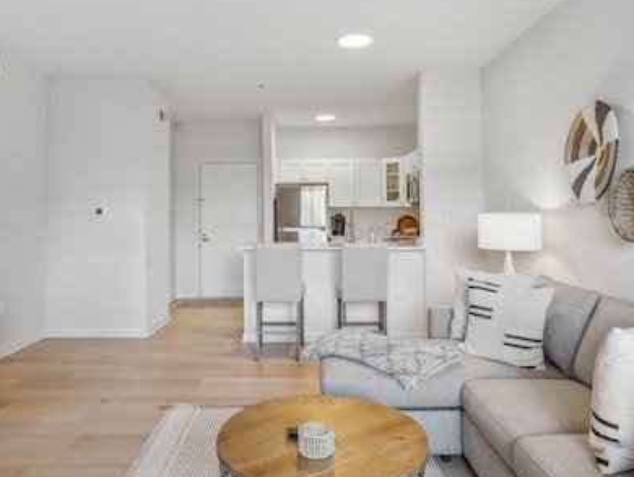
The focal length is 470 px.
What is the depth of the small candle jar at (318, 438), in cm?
133.6
